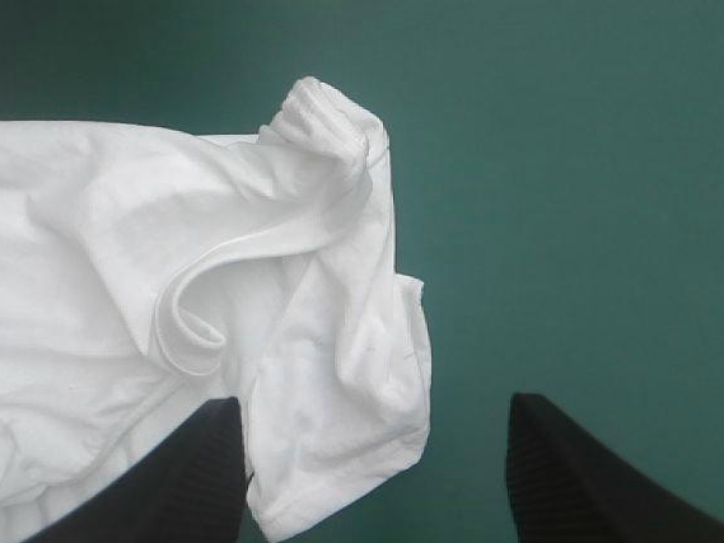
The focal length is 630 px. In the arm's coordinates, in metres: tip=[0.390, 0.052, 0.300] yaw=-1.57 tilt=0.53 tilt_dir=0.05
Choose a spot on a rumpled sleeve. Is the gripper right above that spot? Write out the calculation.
Rumpled sleeve: at (336, 382)
Spot straight below the gripper: (372, 405)
Gap right in the image ≈ -0.019 m
Gap up in the image ≈ 0.010 m
Image right, in the arm's axes = (cos(yaw), sin(yaw)) = (cos(-1.57), sin(-1.57)) = (0.001, -1.000)
Image up, in the arm's axes = (-sin(yaw), cos(yaw)) = (1.000, 0.001)
Move = gap right · image right + gap up · image up = -0.019 · (0.001, -1.000) + 0.010 · (1.000, 0.001) = (0.010, 0.019) m
New position = tip + move = (0.390, 0.052) + (0.010, 0.019) = (0.400, 0.071) m
Distance to move = √(0.010² + 0.019²) = 0.021 m
Lined up (within 0.02 m)? 0.021 ≥ 0.02, so no
